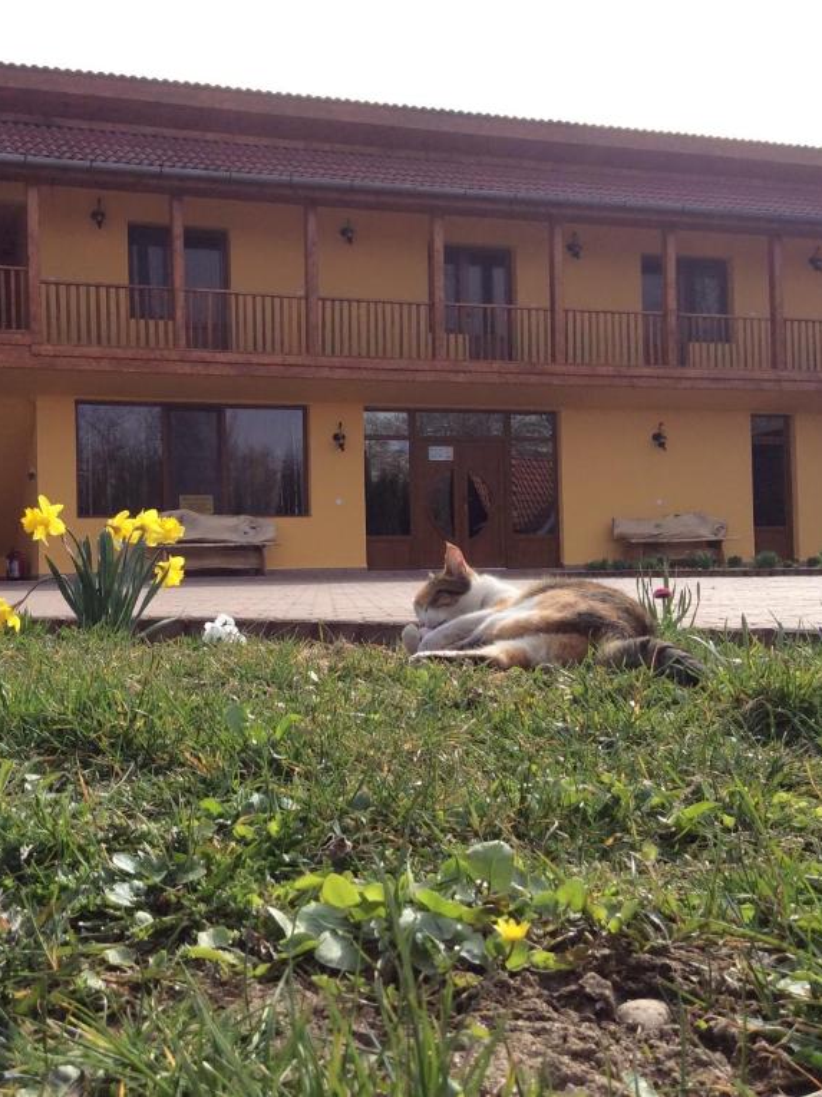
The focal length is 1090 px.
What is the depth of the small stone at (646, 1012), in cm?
148.4
